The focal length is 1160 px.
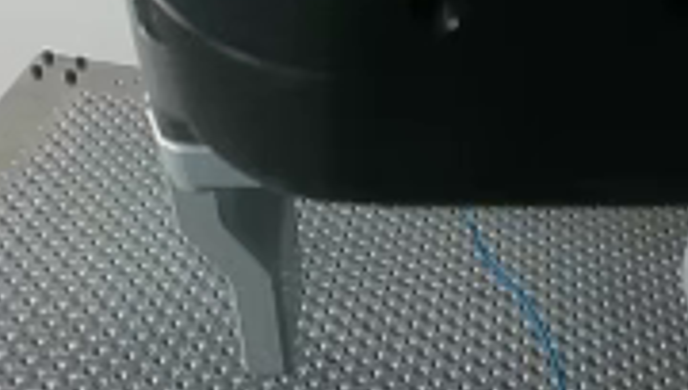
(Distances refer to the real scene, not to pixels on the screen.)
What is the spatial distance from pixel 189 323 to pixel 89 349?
70 millimetres

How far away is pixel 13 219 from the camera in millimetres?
886

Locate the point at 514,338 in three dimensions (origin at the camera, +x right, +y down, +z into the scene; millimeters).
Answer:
(121, 101, 813)

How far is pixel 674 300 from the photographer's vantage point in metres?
0.869

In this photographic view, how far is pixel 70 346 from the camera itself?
76.8 cm

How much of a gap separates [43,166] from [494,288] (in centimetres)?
37.6

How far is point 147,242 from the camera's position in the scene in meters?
0.875

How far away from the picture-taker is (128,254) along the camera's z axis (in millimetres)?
860

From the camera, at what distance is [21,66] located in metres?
1.647

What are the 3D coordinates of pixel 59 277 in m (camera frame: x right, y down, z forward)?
(-0.200, 0.058, 0.829)

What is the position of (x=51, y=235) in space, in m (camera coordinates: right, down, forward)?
(-0.215, 0.030, 0.871)

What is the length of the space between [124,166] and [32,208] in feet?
0.301

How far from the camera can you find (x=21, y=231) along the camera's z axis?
0.874 meters

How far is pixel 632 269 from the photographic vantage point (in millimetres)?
901

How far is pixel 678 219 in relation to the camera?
97.1cm
